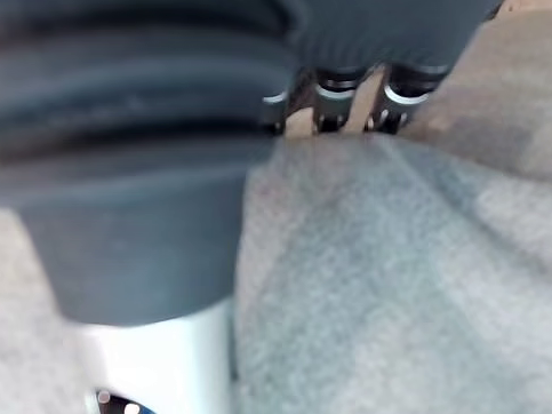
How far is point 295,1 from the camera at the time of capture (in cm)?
6.6

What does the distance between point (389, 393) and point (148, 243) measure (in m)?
0.07

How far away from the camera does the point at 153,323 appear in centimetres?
6.7

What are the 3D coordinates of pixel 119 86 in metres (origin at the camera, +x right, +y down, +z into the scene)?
(-0.023, -0.017, 0.051)

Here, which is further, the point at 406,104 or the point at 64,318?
the point at 406,104

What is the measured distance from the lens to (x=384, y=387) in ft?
0.28

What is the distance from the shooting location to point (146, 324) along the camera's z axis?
0.07 meters

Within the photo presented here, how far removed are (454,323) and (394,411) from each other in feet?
0.10

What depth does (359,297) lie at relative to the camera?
0.10m

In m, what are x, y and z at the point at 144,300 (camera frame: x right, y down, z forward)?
(-0.026, 0.019, 0.067)

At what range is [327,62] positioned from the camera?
0.09 metres

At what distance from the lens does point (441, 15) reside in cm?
7.7

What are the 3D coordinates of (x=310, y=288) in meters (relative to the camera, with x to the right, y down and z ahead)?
(0.010, 0.024, 0.099)

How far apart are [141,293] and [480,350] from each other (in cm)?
9.1

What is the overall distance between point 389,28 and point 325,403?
3.55 inches

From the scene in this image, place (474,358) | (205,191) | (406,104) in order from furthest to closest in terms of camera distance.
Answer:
(406,104), (474,358), (205,191)

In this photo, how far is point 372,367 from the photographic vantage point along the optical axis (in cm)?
8.7

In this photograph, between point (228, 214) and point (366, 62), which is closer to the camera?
point (228, 214)

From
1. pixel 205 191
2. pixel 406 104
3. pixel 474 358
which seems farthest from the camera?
pixel 406 104

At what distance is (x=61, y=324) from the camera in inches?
3.60

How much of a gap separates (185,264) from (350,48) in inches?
2.48

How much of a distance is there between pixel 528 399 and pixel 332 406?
0.05 m
